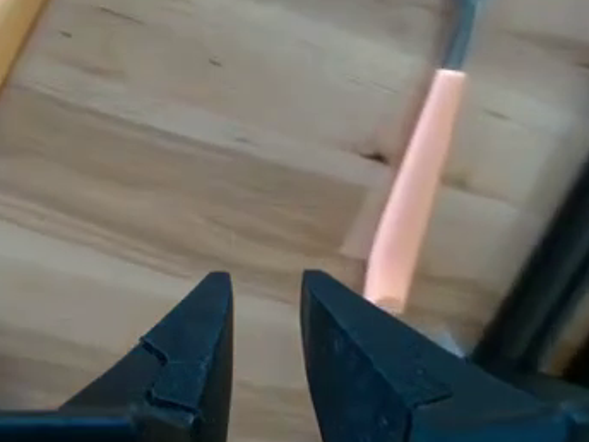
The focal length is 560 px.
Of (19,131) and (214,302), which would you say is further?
(19,131)

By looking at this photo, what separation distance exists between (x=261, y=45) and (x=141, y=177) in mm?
73

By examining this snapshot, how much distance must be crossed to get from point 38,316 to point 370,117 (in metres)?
0.174

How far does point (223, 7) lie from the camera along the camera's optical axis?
20.5cm

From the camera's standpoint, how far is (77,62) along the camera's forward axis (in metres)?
0.203

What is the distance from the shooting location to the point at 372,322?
0.277 feet

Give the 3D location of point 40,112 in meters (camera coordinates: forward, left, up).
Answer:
(0.208, 0.101, 0.043)

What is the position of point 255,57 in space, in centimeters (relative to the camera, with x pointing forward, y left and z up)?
(21.5, 1.5, 6.4)

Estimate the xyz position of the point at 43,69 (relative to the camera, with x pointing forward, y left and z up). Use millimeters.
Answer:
(201, 97, 59)

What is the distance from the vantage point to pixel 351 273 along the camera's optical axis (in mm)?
266

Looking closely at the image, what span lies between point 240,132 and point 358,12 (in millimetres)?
65

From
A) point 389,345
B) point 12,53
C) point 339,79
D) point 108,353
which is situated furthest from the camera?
point 108,353

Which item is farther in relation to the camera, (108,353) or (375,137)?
(108,353)

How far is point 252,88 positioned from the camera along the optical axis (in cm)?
22.0

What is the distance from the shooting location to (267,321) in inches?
10.62

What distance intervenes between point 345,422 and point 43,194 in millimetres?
184

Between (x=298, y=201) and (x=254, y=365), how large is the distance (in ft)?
0.298

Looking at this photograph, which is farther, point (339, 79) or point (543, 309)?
point (543, 309)

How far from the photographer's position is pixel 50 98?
20.7 cm

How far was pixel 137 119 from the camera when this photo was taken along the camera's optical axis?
217 millimetres

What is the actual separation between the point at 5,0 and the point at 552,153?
0.756ft

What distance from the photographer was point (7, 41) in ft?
0.622

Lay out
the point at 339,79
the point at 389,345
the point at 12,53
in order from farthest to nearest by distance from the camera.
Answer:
the point at 339,79
the point at 12,53
the point at 389,345
